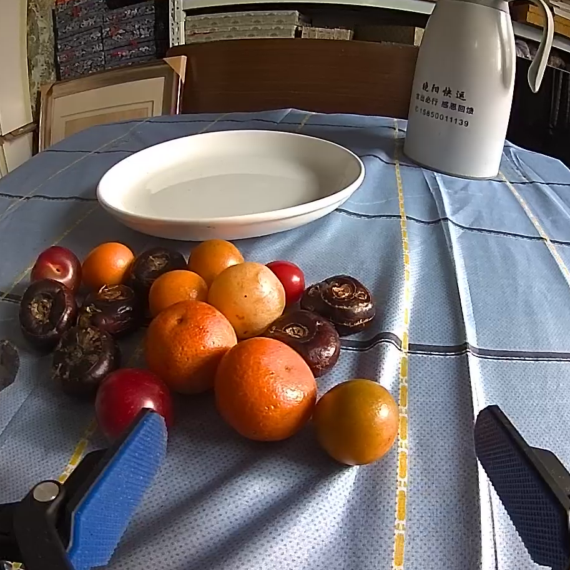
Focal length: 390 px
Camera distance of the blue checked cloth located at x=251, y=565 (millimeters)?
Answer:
119 millimeters.
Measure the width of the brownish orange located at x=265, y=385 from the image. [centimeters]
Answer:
4.4 centimeters.
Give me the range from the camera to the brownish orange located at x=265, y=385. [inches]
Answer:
5.9 inches.
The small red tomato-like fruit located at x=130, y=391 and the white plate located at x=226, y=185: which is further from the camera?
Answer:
The white plate.
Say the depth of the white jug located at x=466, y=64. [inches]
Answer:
14.8 inches.
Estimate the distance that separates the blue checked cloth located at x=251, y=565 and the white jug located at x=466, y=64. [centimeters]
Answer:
50.6 centimeters.
